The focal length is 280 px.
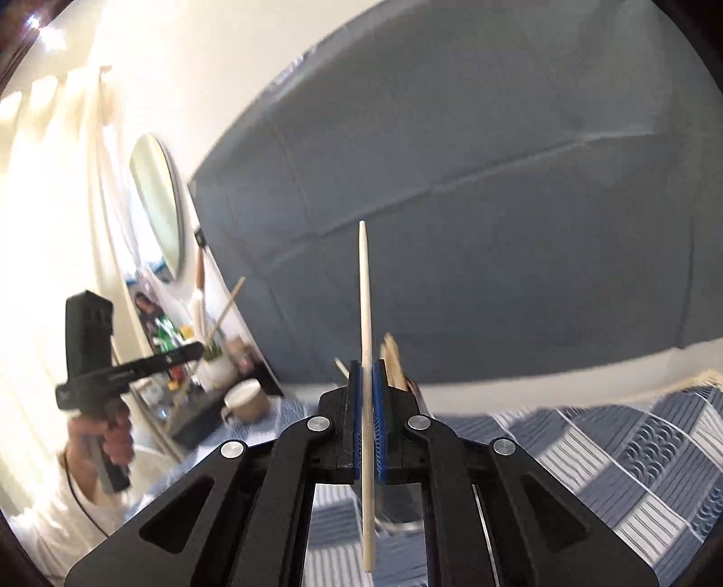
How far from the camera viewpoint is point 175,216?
0.681 metres

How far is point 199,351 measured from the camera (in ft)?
0.819

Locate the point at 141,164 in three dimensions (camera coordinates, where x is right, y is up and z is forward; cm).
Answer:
(-82.3, 51.3, 70.7)

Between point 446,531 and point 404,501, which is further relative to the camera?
point 404,501

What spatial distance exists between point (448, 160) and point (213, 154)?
513mm

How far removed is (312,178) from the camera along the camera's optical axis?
0.411 m

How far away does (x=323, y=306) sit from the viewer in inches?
20.45

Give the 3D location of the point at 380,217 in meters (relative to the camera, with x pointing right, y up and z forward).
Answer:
(0.027, 0.118, 0.384)

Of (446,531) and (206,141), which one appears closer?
(446,531)

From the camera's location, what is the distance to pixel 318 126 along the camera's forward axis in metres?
0.362

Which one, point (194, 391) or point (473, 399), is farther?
point (194, 391)

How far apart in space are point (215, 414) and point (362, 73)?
784 millimetres

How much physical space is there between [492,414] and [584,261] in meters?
0.249

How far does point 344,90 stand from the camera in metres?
0.317

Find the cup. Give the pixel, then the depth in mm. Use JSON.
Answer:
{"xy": [401, 503], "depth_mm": 219}

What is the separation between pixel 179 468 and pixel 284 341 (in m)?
0.424

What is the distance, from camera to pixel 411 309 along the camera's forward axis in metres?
0.424

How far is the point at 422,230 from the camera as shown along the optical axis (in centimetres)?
36.2
